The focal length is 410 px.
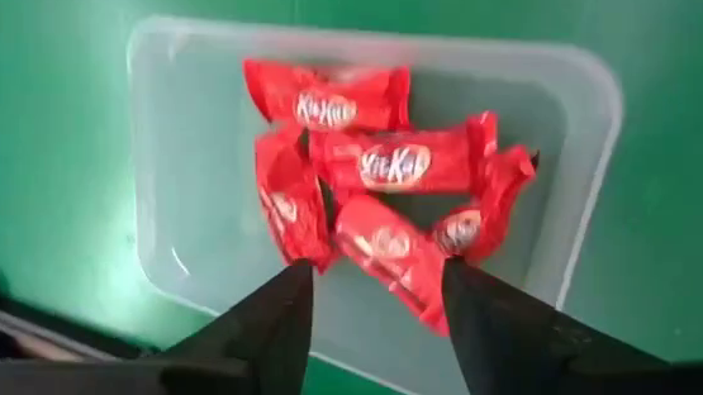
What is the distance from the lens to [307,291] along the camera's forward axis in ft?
0.30

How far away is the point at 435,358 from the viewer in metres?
0.22

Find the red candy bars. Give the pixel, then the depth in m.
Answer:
[371, 200], 0.185 m

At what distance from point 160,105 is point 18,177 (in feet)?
0.63

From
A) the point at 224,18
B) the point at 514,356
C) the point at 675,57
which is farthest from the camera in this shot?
the point at 224,18

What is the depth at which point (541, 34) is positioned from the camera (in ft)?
0.56

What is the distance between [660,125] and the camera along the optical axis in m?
0.16

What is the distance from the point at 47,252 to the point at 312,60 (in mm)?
311

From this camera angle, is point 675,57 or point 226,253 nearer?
point 675,57

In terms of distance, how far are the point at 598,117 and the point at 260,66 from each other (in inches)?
5.98

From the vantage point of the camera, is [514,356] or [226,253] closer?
[514,356]

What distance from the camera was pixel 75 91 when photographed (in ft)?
0.96

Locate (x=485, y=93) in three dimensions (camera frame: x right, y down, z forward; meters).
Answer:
(0.060, -0.047, 0.185)

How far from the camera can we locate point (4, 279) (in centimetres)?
39.5

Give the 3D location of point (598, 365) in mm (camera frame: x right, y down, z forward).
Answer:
(33, 23, 55)

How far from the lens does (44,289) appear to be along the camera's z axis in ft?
1.21

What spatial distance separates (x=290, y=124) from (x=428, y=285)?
0.310ft

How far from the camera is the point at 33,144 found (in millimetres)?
328
